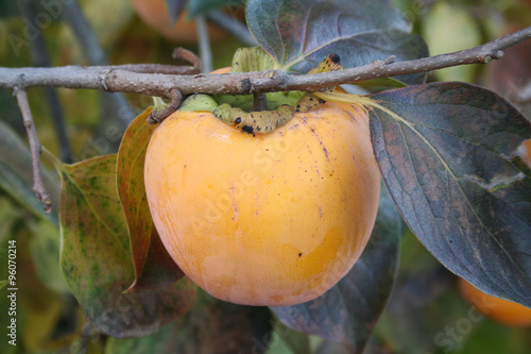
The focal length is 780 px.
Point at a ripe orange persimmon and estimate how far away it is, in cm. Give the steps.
Position in the image: (263, 202)
Opposite edges: (149, 204), (378, 200)
Size in the image = sqrt((378 - 149)^2 + (204 - 200)^2) = 229 px
Real size: about 6.7 cm
Distance = focal length * real size / size in the image = 780 * 6.7 / 229 = 22.8 cm
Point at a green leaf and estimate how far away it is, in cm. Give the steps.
Position in the image: (108, 255)
Opposite edges: (57, 162), (142, 334)
Size in the image = sqrt((142 - 57)^2 + (334 - 162)^2) = 192 px
Real size: about 7.0 cm
Distance = focal length * real size / size in the image = 780 * 7.0 / 192 = 28.4 cm
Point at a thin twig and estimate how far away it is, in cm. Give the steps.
Position in the image: (33, 150)
Opposite edges: (20, 88), (47, 213)
Size in the image = sqrt((47 - 20)^2 + (213 - 88)^2) = 128 px
Real size: about 4.2 cm
Distance = focal length * real size / size in the image = 780 * 4.2 / 128 = 25.6 cm
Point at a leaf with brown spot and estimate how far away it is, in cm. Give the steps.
Position in the image: (139, 209)
Opposite edges: (133, 120), (152, 286)
Size in the image = sqrt((152 - 133)^2 + (286 - 120)^2) = 167 px
Real size: about 5.6 cm
Distance = focal length * real size / size in the image = 780 * 5.6 / 167 = 26.2 cm
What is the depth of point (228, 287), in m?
0.24
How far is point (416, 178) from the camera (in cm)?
22.9
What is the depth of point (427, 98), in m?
0.23
